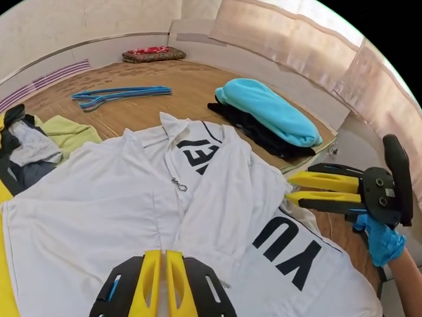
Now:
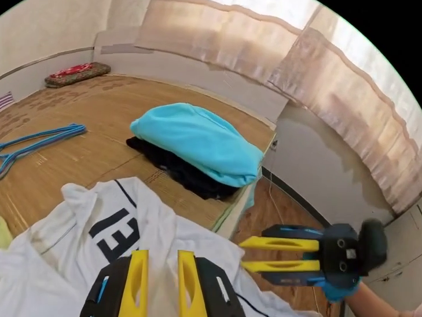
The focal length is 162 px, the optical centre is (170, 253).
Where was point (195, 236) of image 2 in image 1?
[264, 166]
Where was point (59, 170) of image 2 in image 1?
[149, 111]
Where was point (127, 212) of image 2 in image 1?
[208, 142]
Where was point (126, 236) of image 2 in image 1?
[206, 154]
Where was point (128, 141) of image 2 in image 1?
[209, 105]
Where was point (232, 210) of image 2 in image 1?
[293, 169]
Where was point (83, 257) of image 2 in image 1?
[169, 158]
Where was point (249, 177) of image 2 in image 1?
[308, 138]
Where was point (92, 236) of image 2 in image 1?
[179, 147]
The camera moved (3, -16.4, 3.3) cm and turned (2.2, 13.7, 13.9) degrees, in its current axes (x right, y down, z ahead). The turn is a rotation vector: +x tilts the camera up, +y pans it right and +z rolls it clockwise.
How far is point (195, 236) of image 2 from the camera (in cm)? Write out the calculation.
In image 1: (264, 166)
Lens distortion: too large to triangulate
Depth by eye ≈ 26.7 cm
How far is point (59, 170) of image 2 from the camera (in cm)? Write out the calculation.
In image 1: (149, 111)
Lens distortion: too large to triangulate
Depth by eye ≈ 32.0 cm
